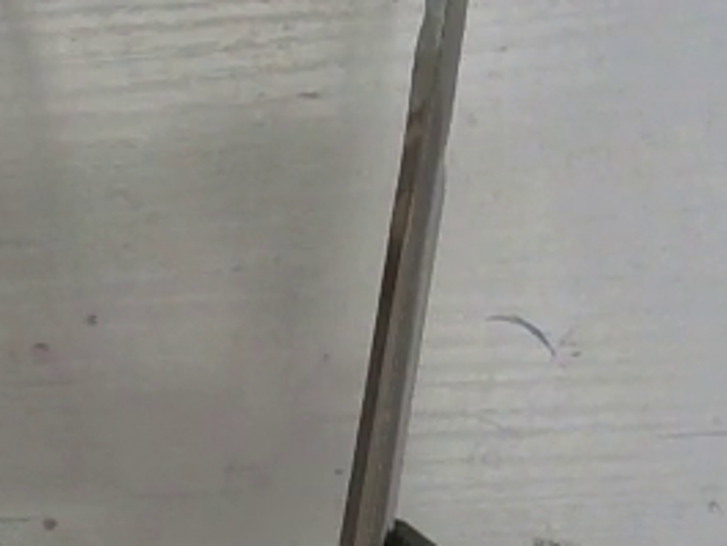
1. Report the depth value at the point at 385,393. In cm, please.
20.3
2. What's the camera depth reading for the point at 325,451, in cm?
20.3
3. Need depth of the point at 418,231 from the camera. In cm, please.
20.0
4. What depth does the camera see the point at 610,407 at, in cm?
20.9
